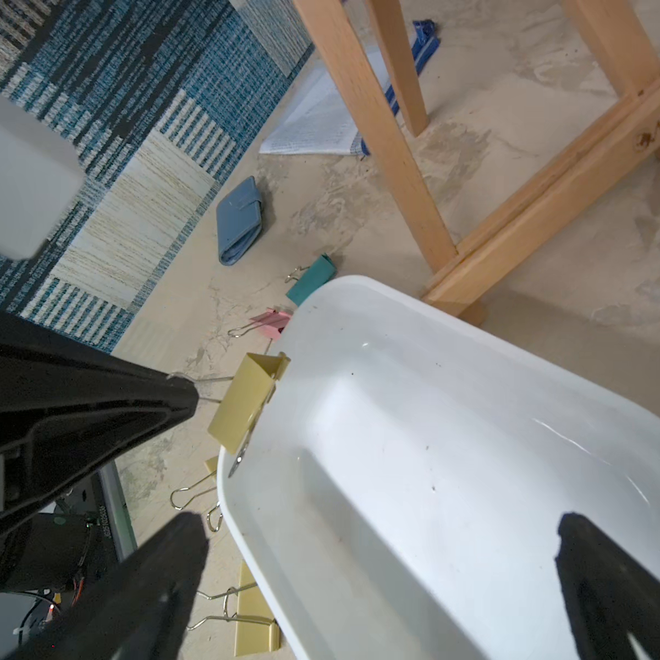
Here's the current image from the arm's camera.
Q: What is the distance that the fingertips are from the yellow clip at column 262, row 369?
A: 0.102 metres
